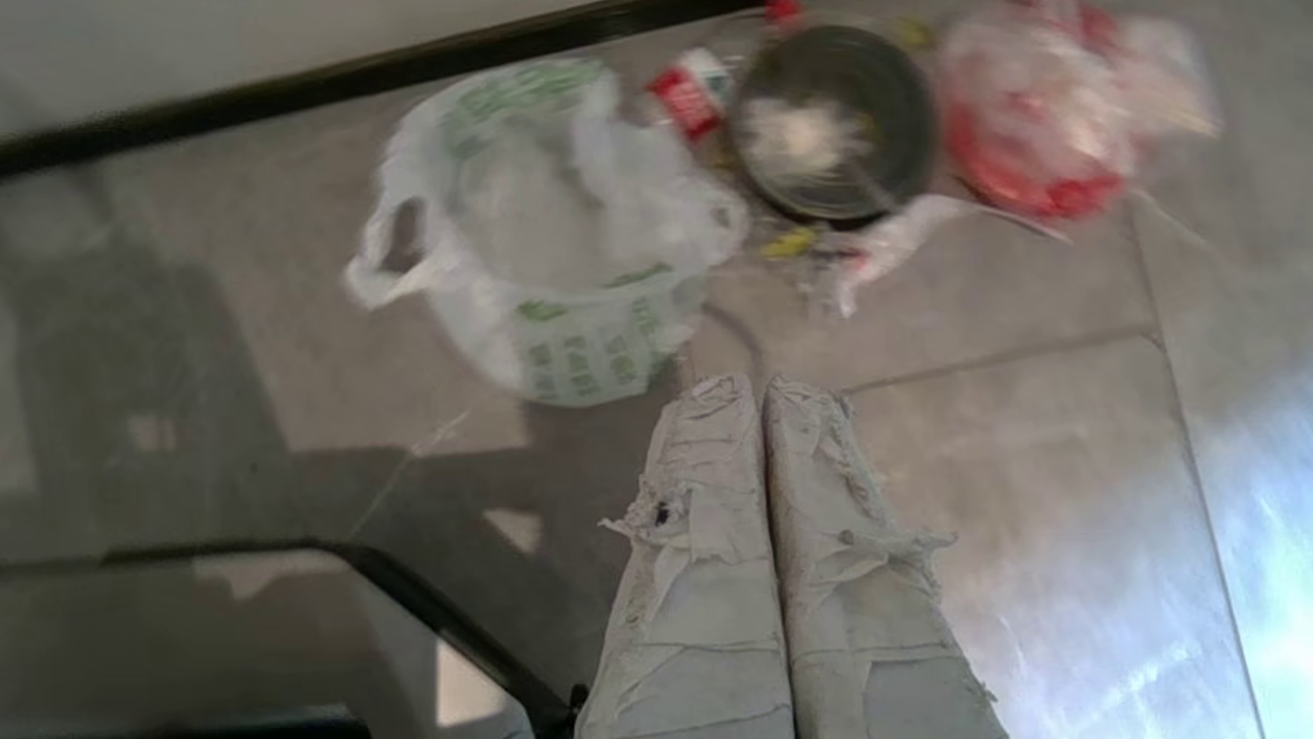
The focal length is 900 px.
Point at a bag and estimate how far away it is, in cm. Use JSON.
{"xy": [582, 226], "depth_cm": 70.4}
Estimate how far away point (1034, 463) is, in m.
0.767
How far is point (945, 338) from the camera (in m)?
0.779
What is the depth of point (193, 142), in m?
0.813
